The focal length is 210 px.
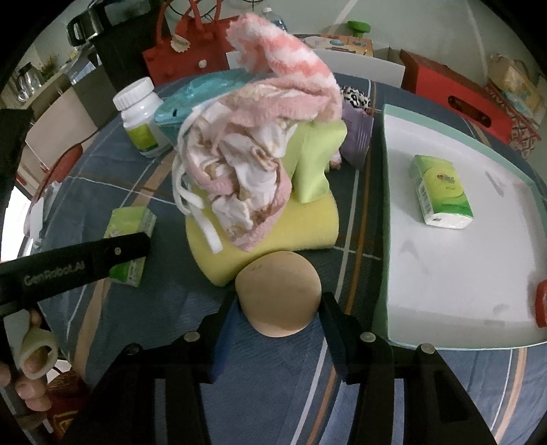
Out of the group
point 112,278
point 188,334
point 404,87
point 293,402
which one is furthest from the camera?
point 404,87

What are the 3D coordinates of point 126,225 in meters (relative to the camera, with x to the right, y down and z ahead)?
(-0.123, -0.013, 0.140)

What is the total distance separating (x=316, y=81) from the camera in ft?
0.339

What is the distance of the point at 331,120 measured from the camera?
10.0 cm

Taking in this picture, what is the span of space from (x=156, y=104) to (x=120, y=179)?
109 mm

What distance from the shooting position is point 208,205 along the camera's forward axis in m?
0.121

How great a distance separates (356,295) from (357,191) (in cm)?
8.8

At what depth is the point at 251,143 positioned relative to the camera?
0.083m

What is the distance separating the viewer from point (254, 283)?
117mm

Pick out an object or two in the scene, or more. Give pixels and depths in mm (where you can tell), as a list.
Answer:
- yellow sponge [274, 233]
- pink striped towel [284, 65]: 89 mm
- round beige puff [279, 294]: 114 mm
- white tray [462, 274]

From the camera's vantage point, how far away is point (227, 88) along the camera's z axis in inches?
4.49

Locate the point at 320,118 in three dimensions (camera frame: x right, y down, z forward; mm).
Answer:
(23, -65, 96)

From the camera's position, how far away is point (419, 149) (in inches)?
7.11

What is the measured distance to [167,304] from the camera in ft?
0.459

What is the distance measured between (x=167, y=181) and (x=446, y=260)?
275mm

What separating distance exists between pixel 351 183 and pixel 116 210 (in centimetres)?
21.3

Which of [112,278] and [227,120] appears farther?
[112,278]

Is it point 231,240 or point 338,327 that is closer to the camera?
point 338,327
